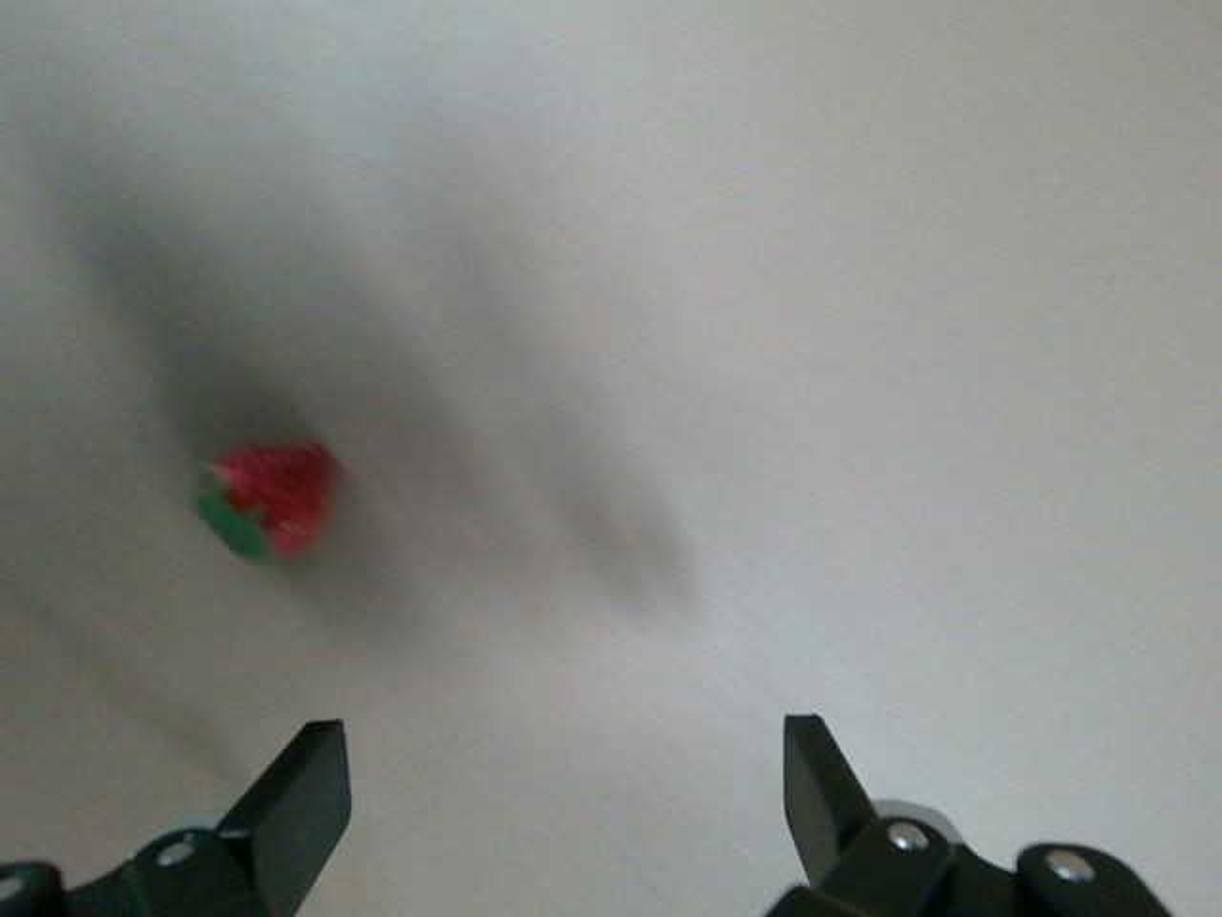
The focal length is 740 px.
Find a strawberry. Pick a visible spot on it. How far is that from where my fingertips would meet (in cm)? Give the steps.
Where the fingertips would meet: at (567, 730), depth ≈ 16.4 cm
Strawberry: at (264, 497), depth ≈ 19.2 cm
Forward = object depth − fingertip depth = 19.2 − 16.4 = 2.8 cm
Right of the fingertips ≈ -8.1 cm
Down from the fingertips ≈ -5.0 cm
Distance = √(forward² + right² + down²) = √(2.8² + (-8.1)² + (-5.0)²) = 9.9 cm
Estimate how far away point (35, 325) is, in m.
0.21
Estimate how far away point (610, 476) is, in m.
0.22
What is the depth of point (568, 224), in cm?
21.6
